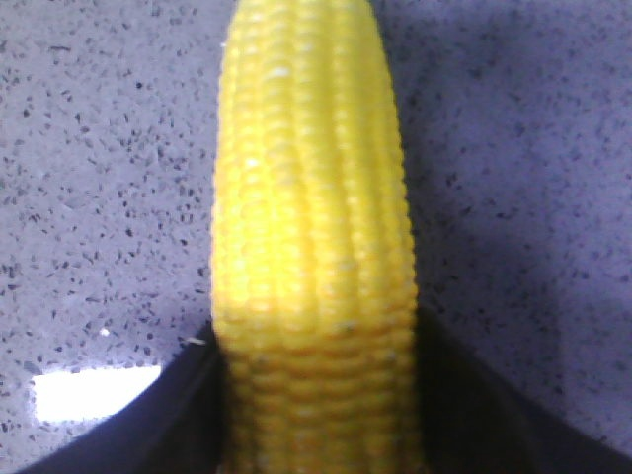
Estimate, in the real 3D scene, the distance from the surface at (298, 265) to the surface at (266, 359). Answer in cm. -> 2 cm
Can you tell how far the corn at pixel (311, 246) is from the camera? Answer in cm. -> 9 cm
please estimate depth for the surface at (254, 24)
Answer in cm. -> 11 cm
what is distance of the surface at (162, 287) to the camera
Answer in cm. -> 14 cm
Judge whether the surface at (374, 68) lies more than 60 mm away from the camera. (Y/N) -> Y
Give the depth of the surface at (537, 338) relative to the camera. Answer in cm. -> 14 cm
